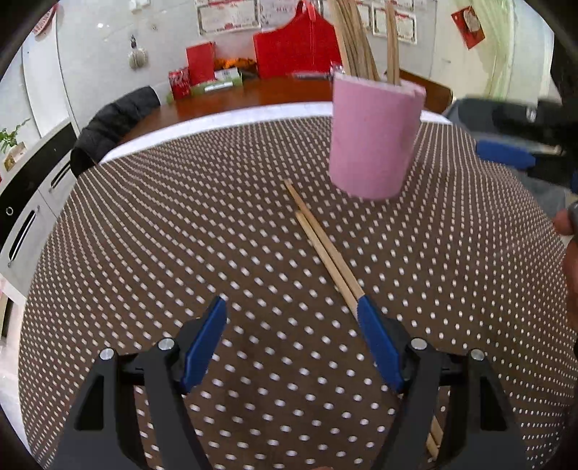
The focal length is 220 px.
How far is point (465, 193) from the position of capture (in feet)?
0.687

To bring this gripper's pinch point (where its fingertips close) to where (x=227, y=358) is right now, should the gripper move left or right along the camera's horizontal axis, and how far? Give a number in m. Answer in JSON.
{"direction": "left", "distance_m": 0.038}

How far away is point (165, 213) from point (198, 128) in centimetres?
22.3

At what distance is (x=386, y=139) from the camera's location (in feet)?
0.495

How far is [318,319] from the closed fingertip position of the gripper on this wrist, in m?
0.022

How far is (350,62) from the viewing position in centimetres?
15.3

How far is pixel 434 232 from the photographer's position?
0.567ft

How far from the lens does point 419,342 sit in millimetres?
69

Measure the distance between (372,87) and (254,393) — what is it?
21.3 cm

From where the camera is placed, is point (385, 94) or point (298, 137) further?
point (298, 137)

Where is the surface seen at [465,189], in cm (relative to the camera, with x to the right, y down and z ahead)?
(22.5, -6.8, 21.6)

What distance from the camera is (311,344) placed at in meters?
0.123

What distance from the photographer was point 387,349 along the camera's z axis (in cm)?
7.3

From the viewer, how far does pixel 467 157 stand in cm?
27.5

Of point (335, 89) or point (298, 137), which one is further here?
point (298, 137)

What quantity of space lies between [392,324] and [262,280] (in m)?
0.093

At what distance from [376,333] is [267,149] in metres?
0.246

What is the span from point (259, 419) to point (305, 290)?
0.089 meters

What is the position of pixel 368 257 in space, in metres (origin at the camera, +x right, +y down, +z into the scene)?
(0.058, 0.011, 0.160)

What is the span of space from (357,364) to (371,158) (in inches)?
6.12

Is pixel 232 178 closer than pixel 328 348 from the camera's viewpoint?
No

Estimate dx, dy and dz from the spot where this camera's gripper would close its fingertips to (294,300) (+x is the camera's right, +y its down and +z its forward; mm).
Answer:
(3, 3, 11)

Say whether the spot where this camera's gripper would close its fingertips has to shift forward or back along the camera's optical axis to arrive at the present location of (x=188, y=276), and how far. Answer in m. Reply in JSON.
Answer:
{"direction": "forward", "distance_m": 0.023}

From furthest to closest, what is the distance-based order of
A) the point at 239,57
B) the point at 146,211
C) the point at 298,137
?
the point at 239,57 → the point at 298,137 → the point at 146,211

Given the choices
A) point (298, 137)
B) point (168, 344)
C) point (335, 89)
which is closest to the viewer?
point (168, 344)

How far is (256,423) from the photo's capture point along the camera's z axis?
0.093 metres

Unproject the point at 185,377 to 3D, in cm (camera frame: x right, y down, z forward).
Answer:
(-3.5, 4.5, 5.8)
